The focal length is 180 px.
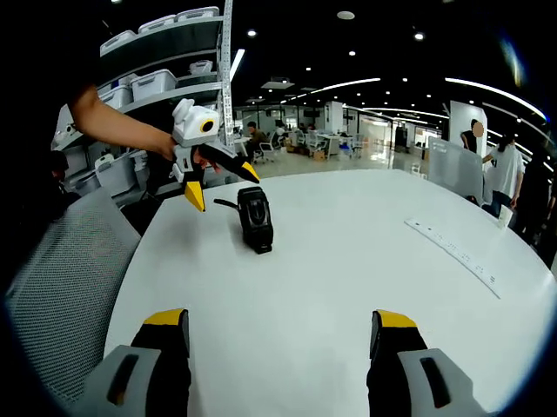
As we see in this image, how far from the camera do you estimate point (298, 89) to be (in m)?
4.24

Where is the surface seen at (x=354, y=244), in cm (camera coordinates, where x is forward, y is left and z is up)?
(29.2, -12.5, -3.9)

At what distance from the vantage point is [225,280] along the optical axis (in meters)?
0.23

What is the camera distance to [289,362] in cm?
13.4

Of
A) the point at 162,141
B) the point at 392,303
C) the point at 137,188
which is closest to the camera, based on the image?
the point at 392,303

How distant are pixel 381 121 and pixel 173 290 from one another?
20.987ft

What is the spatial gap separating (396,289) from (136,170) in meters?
1.32

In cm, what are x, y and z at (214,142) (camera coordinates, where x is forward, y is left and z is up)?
(30.8, 12.4, 15.0)

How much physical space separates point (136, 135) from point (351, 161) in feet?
15.30

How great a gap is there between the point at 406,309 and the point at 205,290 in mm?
255

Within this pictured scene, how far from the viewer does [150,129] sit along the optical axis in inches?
9.94

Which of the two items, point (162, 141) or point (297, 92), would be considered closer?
point (162, 141)

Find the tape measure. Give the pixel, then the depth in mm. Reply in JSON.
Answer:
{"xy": [254, 220], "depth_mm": 274}

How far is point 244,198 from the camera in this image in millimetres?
281

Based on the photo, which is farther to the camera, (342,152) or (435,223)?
(342,152)

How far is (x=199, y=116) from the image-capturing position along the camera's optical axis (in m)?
0.24

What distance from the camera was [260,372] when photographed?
0.12m

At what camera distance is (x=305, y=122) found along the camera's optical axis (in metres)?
5.19
